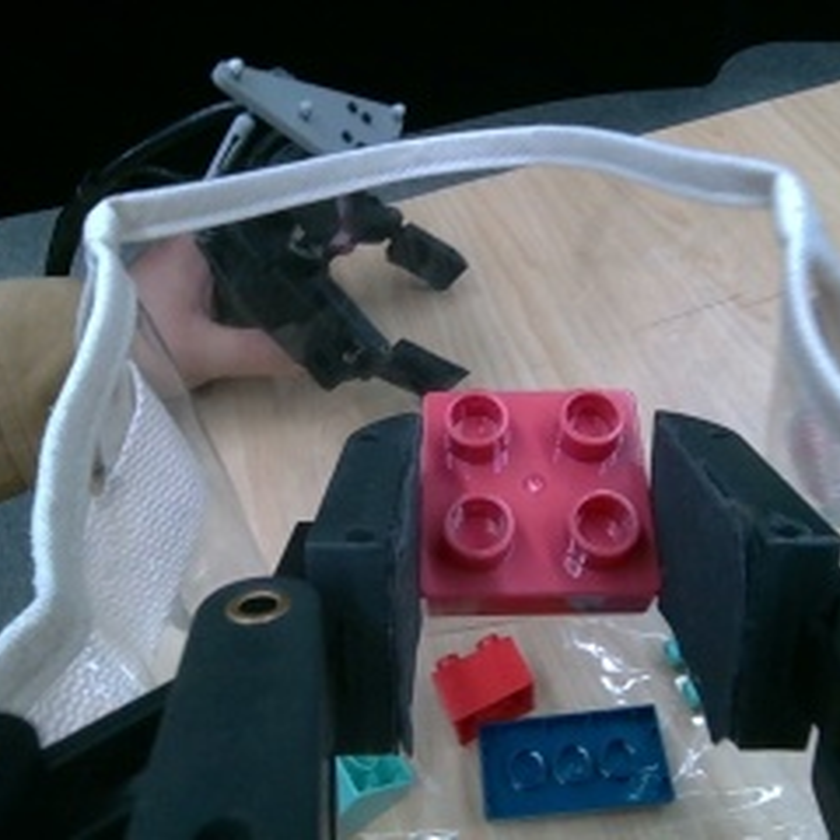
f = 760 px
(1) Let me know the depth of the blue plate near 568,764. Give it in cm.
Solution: about 26.2 cm
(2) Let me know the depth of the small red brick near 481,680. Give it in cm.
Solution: about 26.3 cm
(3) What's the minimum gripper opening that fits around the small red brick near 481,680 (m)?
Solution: about 0.034 m
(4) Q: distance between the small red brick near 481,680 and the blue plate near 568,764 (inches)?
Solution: about 1.6 in
